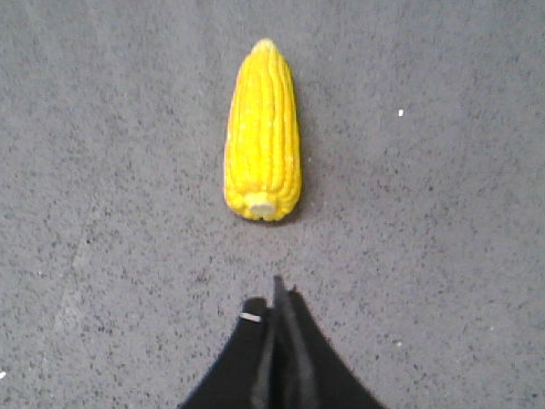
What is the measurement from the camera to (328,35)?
50.3 centimetres

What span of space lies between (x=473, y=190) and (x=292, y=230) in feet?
0.42

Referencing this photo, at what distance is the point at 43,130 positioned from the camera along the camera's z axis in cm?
43.0

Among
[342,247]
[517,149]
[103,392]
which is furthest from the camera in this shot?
[517,149]

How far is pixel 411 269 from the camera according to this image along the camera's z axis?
0.34m

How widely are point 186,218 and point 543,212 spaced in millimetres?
238

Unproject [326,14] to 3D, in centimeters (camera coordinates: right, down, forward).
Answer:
(5.3, -18.4, 52.5)

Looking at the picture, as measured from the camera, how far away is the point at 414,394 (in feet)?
0.96

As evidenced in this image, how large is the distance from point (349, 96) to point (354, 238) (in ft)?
0.47

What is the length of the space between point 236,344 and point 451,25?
486mm

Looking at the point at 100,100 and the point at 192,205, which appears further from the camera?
the point at 100,100

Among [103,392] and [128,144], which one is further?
[128,144]

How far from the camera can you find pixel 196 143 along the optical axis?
1.368 ft

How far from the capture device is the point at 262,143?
0.35 m

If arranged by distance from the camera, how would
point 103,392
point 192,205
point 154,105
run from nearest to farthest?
point 103,392 < point 192,205 < point 154,105

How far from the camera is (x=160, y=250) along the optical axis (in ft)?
1.16

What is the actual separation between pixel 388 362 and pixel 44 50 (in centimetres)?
40.8

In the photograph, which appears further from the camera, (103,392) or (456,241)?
(456,241)

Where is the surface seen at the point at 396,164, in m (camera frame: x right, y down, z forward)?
(0.090, -0.029, 0.397)

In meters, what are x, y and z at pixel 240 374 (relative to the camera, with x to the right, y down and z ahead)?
(-0.005, 0.026, 0.083)

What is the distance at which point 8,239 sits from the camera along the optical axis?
1.190ft

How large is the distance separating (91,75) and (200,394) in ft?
1.46

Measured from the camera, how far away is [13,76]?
47.5 centimetres
